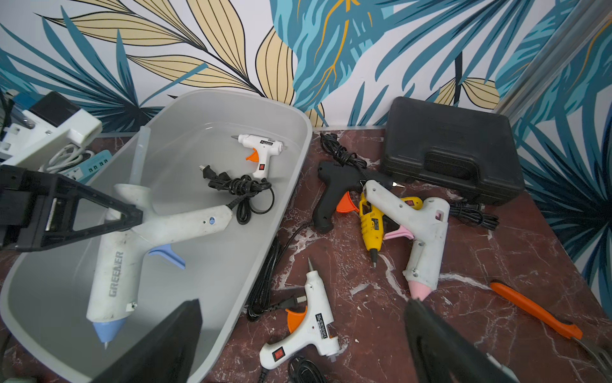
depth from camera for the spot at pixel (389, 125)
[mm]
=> 458 mm
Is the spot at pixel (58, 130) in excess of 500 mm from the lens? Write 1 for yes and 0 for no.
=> 0
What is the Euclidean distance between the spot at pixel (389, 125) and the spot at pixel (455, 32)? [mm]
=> 188 mm
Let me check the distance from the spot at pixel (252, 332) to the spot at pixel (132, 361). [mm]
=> 302 mm
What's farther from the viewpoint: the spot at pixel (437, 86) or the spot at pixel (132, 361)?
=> the spot at pixel (437, 86)
